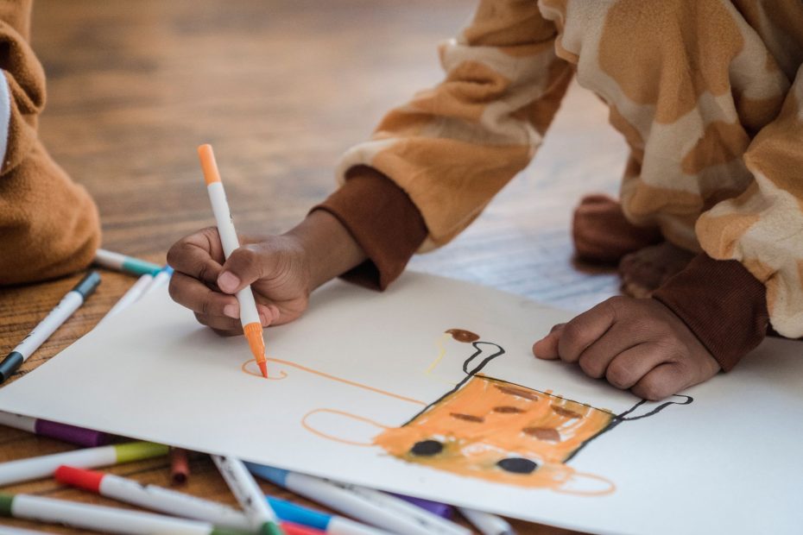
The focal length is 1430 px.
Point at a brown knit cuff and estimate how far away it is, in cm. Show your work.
Pixel: (377, 224)
Opposite edges: (357, 166), (395, 279)
Span in the image = √((395 - 357)² + (279 - 166)²) = 119 px
Actual span ≈ 8.1 cm
Distance = focal length · actual span / span in the image = 1430 · 8.1 / 119 = 97.3 cm
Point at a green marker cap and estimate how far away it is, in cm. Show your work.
Pixel: (139, 450)
Opposite edges: (116, 452), (169, 449)
Span in the image = √((169 - 116)² + (452 - 449)²) = 53 px
Actual span ≈ 2.9 cm
Distance = focal length · actual span / span in the image = 1430 · 2.9 / 53 = 78.2 cm
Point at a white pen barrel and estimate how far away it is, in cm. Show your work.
Pixel: (230, 246)
Opposite edges: (213, 182), (251, 322)
Span in the image = √((251 - 213)² + (322 - 182)²) = 145 px
Actual span ≈ 8.7 cm
Distance = focal length · actual span / span in the image = 1430 · 8.7 / 145 = 85.8 cm
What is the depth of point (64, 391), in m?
0.80
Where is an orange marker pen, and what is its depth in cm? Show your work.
Pixel: (227, 250)
Opposite edges: (203, 145), (265, 376)
Span in the image = √((265 - 203)² + (376 - 145)²) = 239 px
Actual span ≈ 14.4 cm
Distance = focal length · actual span / span in the image = 1430 · 14.4 / 239 = 86.2 cm
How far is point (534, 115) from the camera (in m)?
1.06
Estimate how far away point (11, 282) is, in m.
0.98
